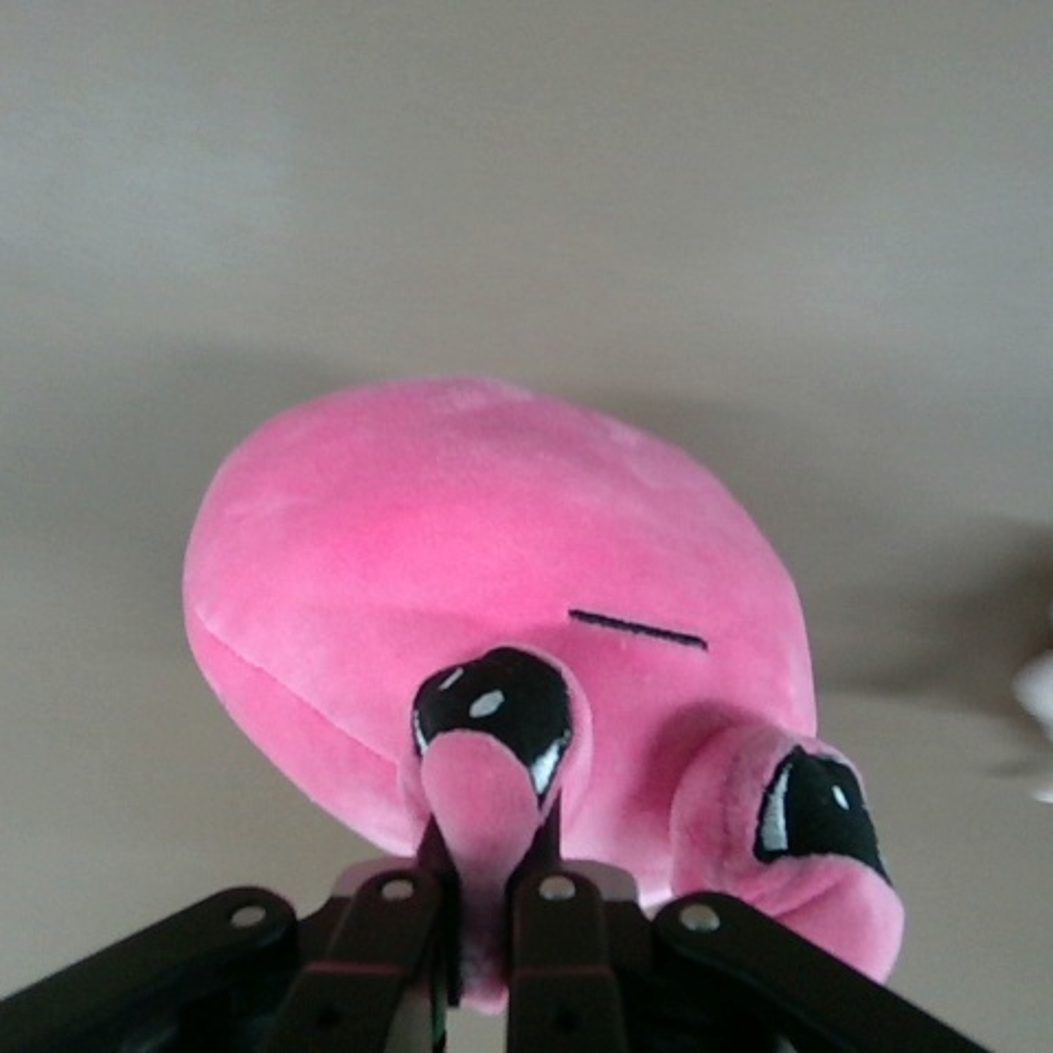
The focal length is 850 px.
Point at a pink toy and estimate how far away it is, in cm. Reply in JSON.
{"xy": [479, 604], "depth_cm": 18.4}
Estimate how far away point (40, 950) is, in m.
0.520
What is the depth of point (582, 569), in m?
0.189
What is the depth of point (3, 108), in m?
0.383
